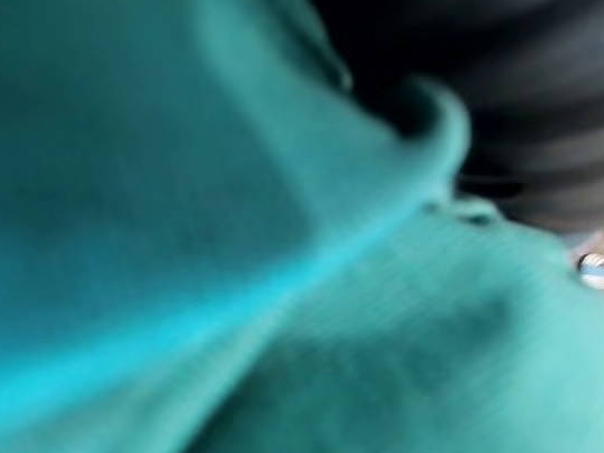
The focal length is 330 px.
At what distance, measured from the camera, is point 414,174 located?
52mm

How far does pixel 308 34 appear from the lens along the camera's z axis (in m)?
0.064

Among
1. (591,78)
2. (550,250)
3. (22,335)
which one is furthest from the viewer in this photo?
(591,78)

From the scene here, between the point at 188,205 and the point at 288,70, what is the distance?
0.030 meters

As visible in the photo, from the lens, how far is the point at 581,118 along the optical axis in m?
0.090

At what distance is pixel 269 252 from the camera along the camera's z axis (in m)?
0.045

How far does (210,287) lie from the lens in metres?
0.043

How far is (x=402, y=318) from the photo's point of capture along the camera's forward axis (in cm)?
4.8

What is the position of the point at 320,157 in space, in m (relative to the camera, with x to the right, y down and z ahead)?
(0.003, -0.011, 0.052)

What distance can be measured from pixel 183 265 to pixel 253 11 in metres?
0.046

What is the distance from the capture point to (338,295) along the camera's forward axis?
0.158ft

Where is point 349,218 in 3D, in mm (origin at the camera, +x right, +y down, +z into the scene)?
(7, -1, 48)

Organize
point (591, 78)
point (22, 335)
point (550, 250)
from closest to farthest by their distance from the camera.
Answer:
1. point (22, 335)
2. point (550, 250)
3. point (591, 78)

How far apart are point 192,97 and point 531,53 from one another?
69mm

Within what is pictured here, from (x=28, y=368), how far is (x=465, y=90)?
0.084 metres

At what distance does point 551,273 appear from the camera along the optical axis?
0.171 ft

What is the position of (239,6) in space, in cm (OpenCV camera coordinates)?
(-1.1, -3.7, 6.0)

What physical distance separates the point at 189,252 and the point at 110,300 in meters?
0.011

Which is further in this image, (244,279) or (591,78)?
(591,78)

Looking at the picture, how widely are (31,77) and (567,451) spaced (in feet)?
0.357

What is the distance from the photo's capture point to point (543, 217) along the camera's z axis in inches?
3.62

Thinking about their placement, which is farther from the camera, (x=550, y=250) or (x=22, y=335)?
(x=550, y=250)
